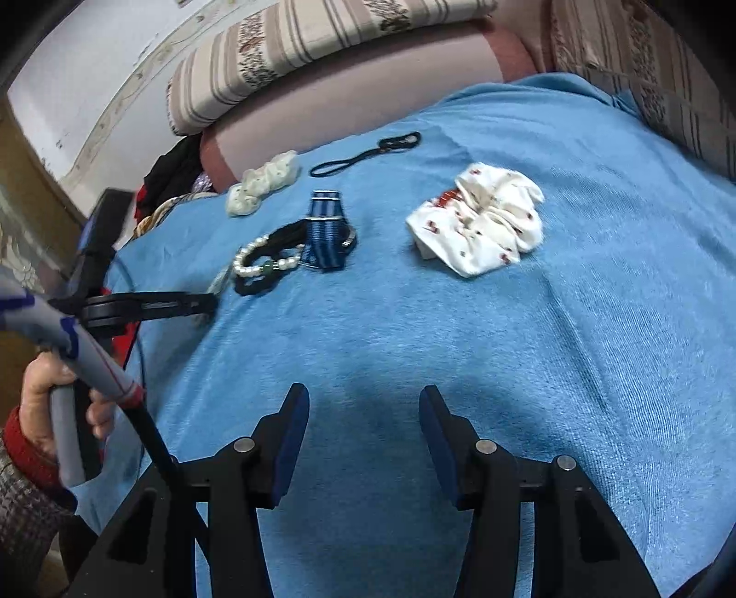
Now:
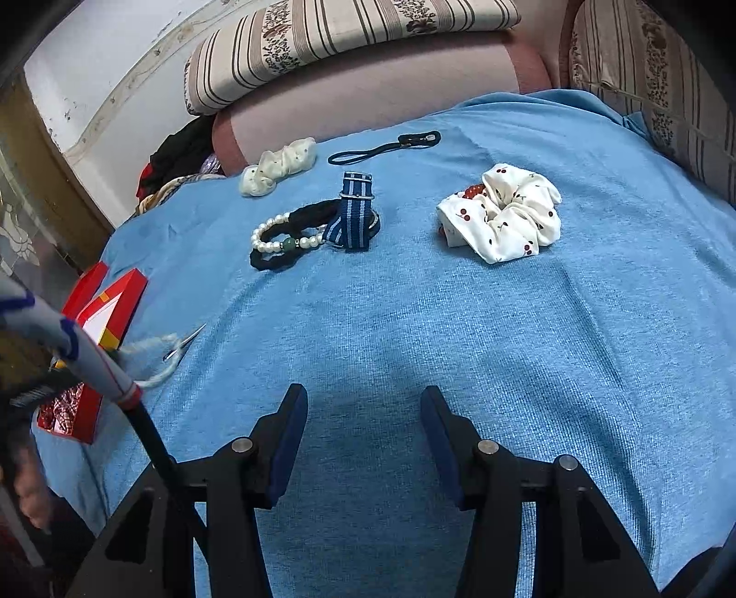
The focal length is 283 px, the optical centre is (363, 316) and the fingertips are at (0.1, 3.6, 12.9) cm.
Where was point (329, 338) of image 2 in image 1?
[305, 365]
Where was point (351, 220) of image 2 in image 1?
[320, 243]
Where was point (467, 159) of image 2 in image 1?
[447, 160]
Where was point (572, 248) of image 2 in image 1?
[558, 251]
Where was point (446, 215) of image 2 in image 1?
[414, 229]
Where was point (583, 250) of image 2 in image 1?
[570, 252]
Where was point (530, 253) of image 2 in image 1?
[508, 261]
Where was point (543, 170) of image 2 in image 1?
[527, 165]
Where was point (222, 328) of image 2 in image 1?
[209, 356]
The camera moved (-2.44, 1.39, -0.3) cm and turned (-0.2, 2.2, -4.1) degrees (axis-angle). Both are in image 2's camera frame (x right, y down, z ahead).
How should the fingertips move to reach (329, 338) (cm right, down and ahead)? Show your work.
Match in image 1: (305, 365)
Lens distortion: small
Corrected for the turn = (305, 365) rotated by (0.2, -2.2, 4.1) degrees = (290, 360)
Shift in x = 290 − 329 = -39 px
Pixels from centre = 290 − 363 = -73 px
Depth = (focal length × move right − pixels from centre × move ahead) / shift = (283 × (-2.44) − (-73) × (-0.3)) / (-39) = (-690.52 − 21.9) / (-39) = -712.42 / (-39) = 18.3 cm
Right of the camera = (x − centre x) × depth / focal length = (329 − 363) × 18.3 / 283 = -2.2 cm
Down from the camera = (y − centre y) × depth / focal length = (338 − 316) × 18.3 / 283 = 1.4 cm
From the fingertips = (right, down, depth) − fingertips = (-2.2, 1.4, 18.3) − (0.1, 3.6, 12.9) = (-2.3, -2.2, 5.4) cm
If I closed now, would that point be between the fingertips? no
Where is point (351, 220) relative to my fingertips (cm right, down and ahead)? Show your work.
Match in image 1: (320, 243)
Lens distortion: small
Corrected for the turn = (320, 243) rotated by (0.2, -2.2, 4.1) degrees = (314, 238)
Shift in x = 314 − 351 = -37 px
Pixels from centre = 314 − 363 = -49 px
Depth = (focal length × move right − pixels from centre × move ahead) / shift = (283 × (-2.44) − (-49) × (-0.3)) / (-37) = (-690.52 − 14.7) / (-37) = -705.22 / (-37) = 19.1 cm
Right of the camera ≈ -0.8 cm
Down from the camera ≈ -6.8 cm
From the fingertips = (right, down, depth) − fingertips = (-0.8, -6.8, 19.1) − (0.1, 3.6, 12.9) = (-0.9, -10.4, 6.2) cm
If I closed now, would that point be between the fingertips? no
